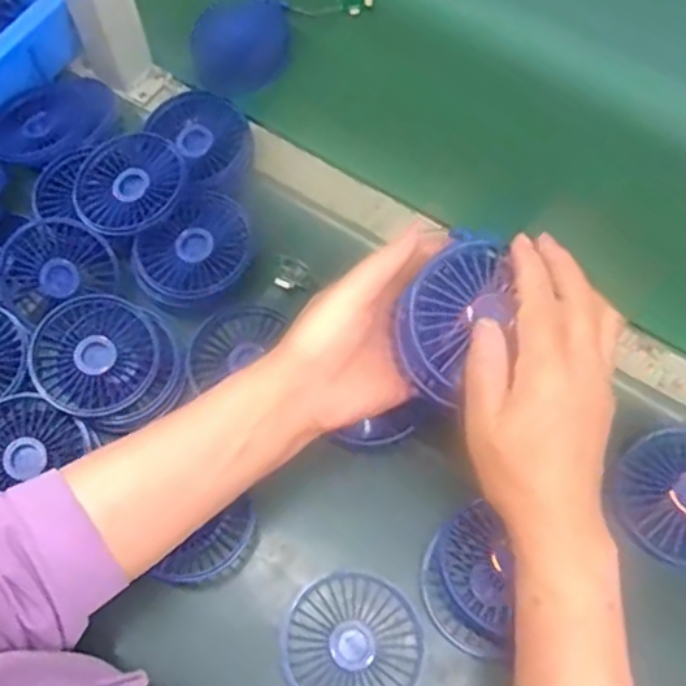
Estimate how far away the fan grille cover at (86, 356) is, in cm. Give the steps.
Opposite edges: (29, 355), (159, 355)
Physical size ≈ 9.5 cm
Apparent size = 159 - 29 = 130 px
Focal length ≈ 740 px
Depth = focal length · physical size / apparent size = 740 · 9.5 / 130 = 54.1 cm
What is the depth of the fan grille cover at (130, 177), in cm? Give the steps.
Opposite edges: (73, 184), (185, 184)
Physical size ≈ 8.7 cm
Apparent size = 185 - 73 = 112 px
Depth = focal length · physical size / apparent size = 740 · 8.7 / 112 = 57.5 cm
